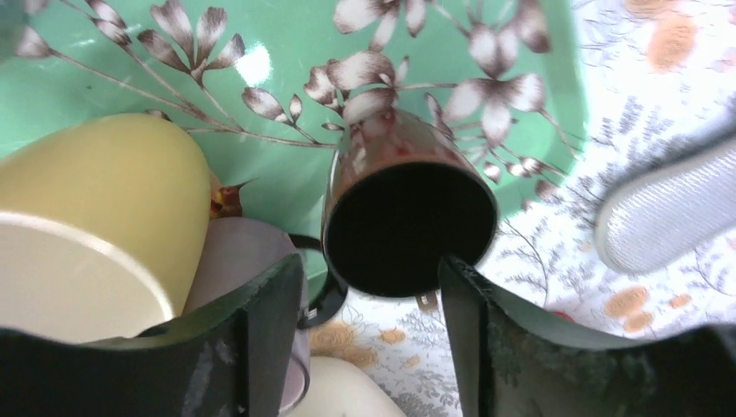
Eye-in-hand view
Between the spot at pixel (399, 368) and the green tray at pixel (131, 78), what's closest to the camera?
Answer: The green tray at pixel (131, 78)
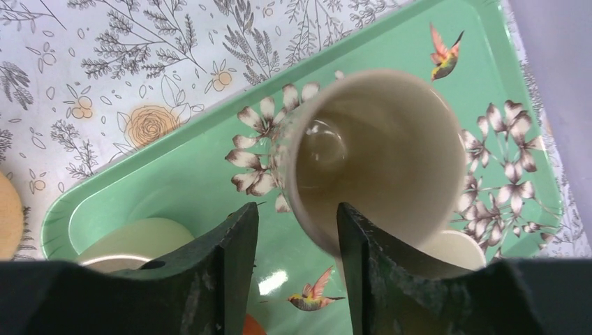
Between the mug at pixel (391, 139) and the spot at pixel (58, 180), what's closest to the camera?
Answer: The mug at pixel (391, 139)
